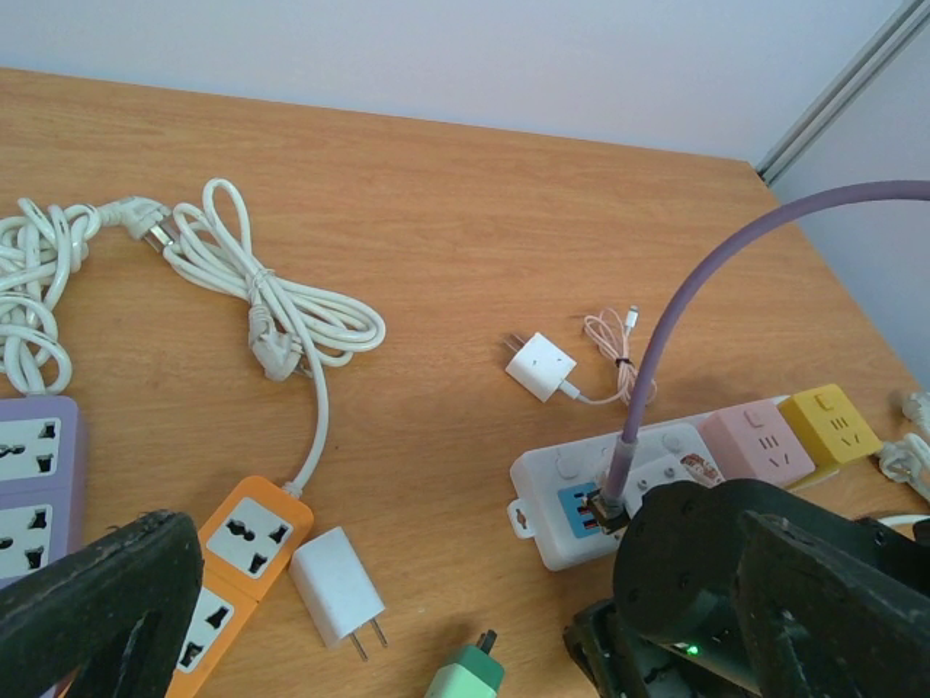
Query: Knock the small charger at pixel (538,365) into the white charger at pixel (342,589): which way does the white charger at pixel (342,589) go on camera, right or left?
A) left
B) right
Result: A) left
Query: To widen the gap between the orange strip and the small charger at pixel (538,365) by nudging only the small charger at pixel (538,365), which side of the small charger at pixel (538,365) do you touch, right or left, in the camera's view?
A) right
B) left
Result: B) left
Query: Would a gripper entering from the right border of the photo reach the orange strip sooner than one entering from the left border?
A) yes
B) no
Result: B) no
Query: After turning the picture upside down, would the small charger at pixel (538,365) end up nearer the bottom edge than the orange strip?
A) yes
B) no
Result: A) yes
Query: Turn the image a quarter turn counterclockwise. Which of the white charger at pixel (342,589) or the small charger at pixel (538,365) would then be further right?
A) the white charger
B) the small charger
Result: A) the white charger
